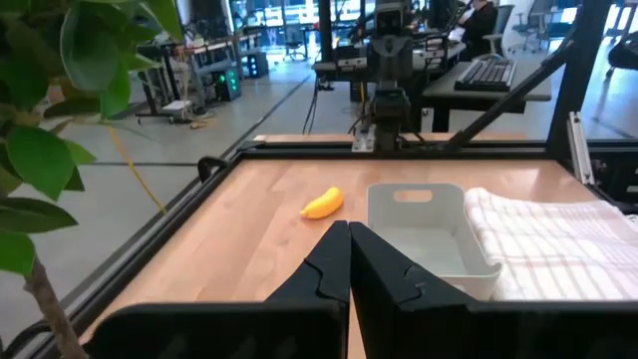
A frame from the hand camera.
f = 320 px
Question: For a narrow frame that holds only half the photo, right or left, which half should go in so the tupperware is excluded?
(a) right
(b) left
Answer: (b) left

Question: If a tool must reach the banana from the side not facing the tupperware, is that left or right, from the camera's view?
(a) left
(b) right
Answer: (a) left

